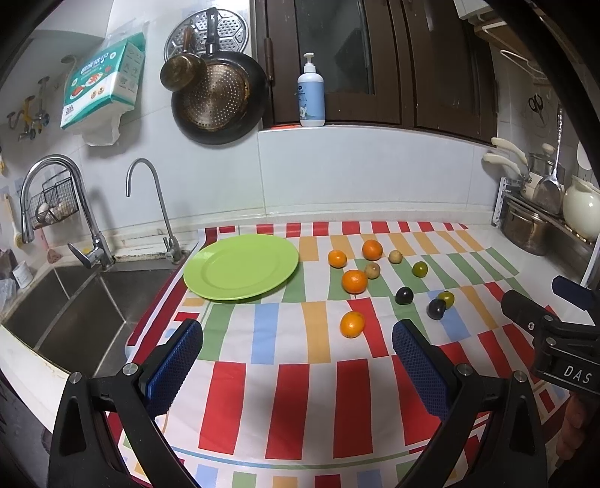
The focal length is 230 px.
- Which of the orange fruit located at (353, 280) or the bottle located at (311, 87) would a wiper moving downward from the image's top border reach sooner?
- The bottle.
- Which object has less sideways clearance from the picture's left border, the dark round fruit located at (405, 295) or the bottle located at (311, 87)?
- The bottle.
- If I drag the bottle located at (311, 87) straight toward the dark round fruit located at (405, 295), which way does it move in the image, right or left?
- Right.
